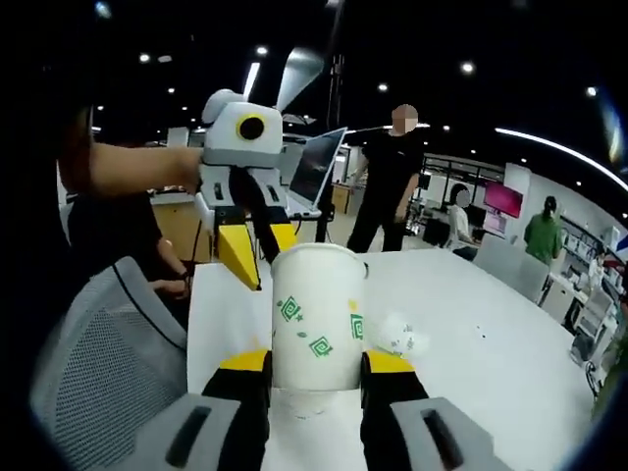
Operator: Am I right that the paper cup at pixel [319, 279] is wider than 0.9 inches?
Robot: yes
